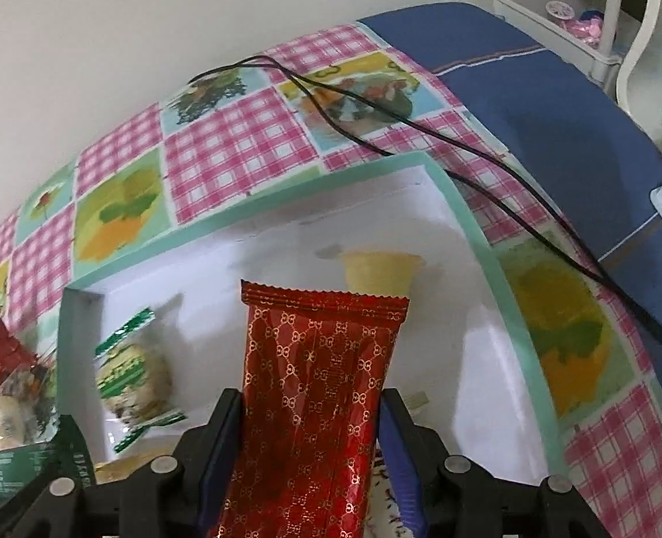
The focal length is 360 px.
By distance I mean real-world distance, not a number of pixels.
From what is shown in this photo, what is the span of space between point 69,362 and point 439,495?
0.870ft

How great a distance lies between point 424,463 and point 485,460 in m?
0.11

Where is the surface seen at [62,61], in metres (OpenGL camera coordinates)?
(-0.298, 0.252, -0.270)

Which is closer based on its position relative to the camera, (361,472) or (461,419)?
(361,472)

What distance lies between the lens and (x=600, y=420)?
15.0cm

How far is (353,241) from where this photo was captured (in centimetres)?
22.7

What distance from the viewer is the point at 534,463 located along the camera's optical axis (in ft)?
0.47

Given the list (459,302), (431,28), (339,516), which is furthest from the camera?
(431,28)

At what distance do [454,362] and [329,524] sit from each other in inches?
4.46

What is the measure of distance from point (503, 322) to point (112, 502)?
0.620ft

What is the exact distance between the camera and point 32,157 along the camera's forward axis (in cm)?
32.8

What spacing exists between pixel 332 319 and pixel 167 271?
17.4 cm

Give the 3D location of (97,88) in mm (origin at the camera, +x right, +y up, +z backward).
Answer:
(-270, 225, -318)

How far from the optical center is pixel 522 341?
0.517 feet

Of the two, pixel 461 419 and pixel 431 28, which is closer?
pixel 461 419

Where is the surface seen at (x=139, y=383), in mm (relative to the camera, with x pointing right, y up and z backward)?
(-117, -68, -186)

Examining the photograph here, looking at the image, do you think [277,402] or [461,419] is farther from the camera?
[461,419]

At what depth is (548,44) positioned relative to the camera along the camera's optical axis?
1.124 ft

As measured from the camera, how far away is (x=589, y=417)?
15.2 centimetres

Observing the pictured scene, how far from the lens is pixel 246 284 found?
0.407 ft

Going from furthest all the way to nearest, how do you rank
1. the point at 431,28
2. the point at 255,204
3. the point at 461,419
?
the point at 431,28
the point at 255,204
the point at 461,419

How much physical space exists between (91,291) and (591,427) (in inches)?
14.40

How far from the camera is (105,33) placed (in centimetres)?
27.5
